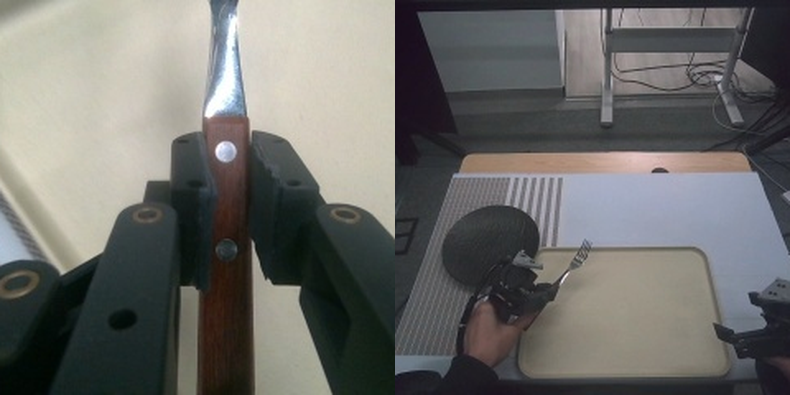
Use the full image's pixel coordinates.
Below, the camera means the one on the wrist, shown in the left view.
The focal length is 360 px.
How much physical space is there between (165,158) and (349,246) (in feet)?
0.337

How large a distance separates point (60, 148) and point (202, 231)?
93 millimetres

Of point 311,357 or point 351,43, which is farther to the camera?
point 351,43

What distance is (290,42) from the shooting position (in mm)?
186

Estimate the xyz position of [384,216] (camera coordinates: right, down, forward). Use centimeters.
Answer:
(9.0, 0.9, 17.0)

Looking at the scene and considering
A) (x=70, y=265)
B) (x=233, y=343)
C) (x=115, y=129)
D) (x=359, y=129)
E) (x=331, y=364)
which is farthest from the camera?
(x=359, y=129)

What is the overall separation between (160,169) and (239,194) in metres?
0.063

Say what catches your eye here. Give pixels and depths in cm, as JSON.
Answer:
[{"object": "tray", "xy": [387, 99], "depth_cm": 18.8}, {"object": "fork", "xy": [228, 247], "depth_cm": 9.9}]

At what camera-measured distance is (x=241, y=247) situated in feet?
0.325

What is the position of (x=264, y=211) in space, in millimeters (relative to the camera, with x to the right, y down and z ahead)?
(17, 4, 90)

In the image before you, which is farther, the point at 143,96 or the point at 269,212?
the point at 143,96

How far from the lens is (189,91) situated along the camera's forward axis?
0.169m

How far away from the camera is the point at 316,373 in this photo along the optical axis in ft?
0.478

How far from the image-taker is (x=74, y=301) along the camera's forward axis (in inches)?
2.90

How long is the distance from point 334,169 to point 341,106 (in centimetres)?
3.5

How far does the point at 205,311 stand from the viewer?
0.320ft

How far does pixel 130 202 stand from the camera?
15.1cm

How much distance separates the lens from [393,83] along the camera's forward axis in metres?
0.192
